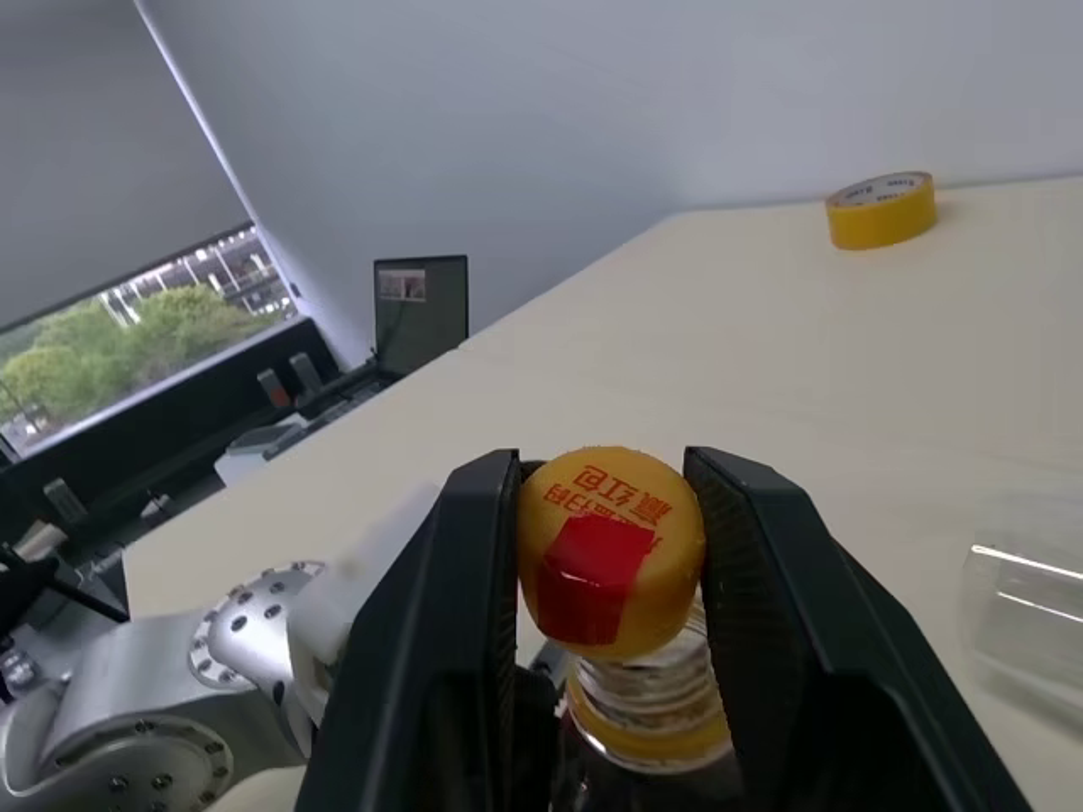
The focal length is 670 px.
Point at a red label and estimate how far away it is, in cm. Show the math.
Pixel: (593, 562)
Endpoints: (563, 640), (610, 518)
Size in the image = sqrt((610 - 563)**2 + (640 - 518)**2) = 131 px
True size ~ 1.7 cm
Distance = focal length * true size / size in the image = 670 * 1.7 / 131 = 8.7 cm
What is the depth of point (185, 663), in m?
0.224
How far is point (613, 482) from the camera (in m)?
0.090
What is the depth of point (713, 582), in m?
0.085
